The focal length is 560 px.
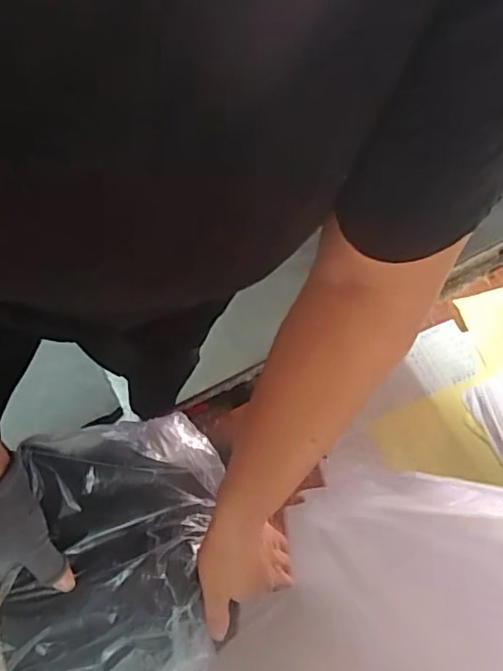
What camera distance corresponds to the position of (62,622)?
1.301 feet

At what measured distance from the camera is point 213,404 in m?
0.570

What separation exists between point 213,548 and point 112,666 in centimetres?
11.9

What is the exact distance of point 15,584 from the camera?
1.322ft

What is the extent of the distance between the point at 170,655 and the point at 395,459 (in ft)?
0.988

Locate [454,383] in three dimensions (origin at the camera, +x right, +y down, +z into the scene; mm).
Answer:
(210, 56, 606)

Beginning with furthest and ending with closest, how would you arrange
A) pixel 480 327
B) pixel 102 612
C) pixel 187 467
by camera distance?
pixel 480 327 → pixel 187 467 → pixel 102 612

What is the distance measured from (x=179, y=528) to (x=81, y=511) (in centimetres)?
8.4

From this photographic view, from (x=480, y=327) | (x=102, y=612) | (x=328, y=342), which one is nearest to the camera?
(x=328, y=342)

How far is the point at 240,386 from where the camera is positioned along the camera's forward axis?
1.934 ft

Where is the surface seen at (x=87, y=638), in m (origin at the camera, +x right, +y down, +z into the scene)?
(-0.129, 0.238, 0.396)

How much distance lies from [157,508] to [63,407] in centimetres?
77.0

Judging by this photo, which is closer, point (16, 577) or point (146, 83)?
point (16, 577)

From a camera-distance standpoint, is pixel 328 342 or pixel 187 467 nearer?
pixel 328 342

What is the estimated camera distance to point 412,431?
589 mm

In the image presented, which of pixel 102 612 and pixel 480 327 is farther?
pixel 480 327

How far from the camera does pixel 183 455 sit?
0.471 meters

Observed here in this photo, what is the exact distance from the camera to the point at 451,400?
23.62 inches

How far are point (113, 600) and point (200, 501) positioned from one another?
110 mm

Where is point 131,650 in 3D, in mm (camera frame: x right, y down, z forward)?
(-91, 241, 387)

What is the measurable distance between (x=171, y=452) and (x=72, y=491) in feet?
0.296

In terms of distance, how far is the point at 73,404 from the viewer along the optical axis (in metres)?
1.167

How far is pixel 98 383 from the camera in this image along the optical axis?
1.214 metres
